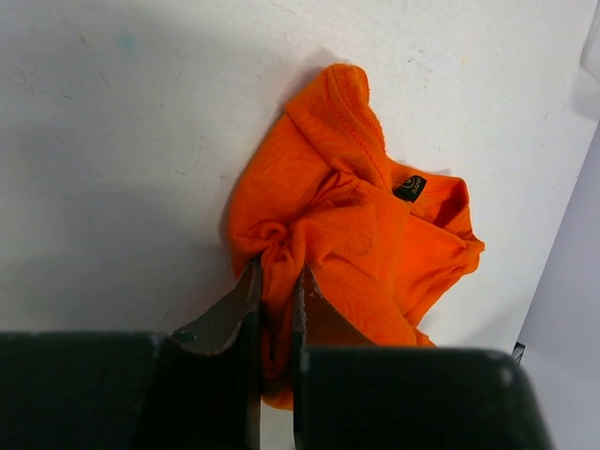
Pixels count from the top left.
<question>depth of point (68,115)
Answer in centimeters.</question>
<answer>9.9 centimetres</answer>
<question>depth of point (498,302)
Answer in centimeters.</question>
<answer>49.0 centimetres</answer>
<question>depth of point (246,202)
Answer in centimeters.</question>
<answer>14.3 centimetres</answer>
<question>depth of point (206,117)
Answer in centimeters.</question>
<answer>12.6 centimetres</answer>
